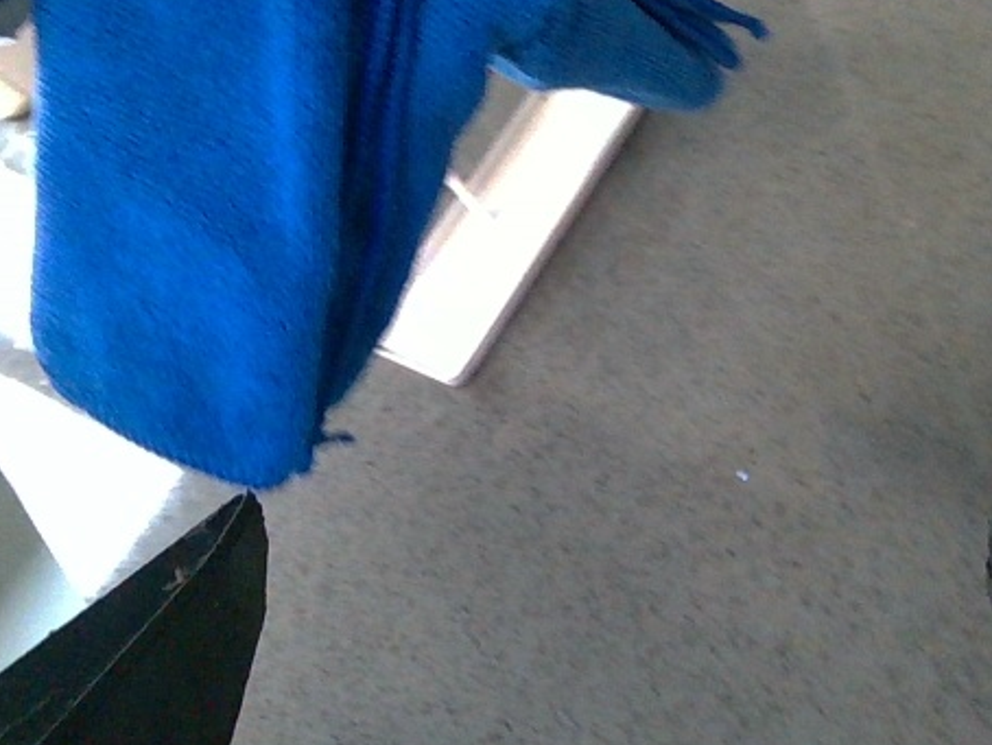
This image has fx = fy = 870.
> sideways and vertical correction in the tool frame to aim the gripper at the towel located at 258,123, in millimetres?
left by 58 millimetres, then up by 24 millimetres
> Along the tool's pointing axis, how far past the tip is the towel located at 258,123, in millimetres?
75 millimetres
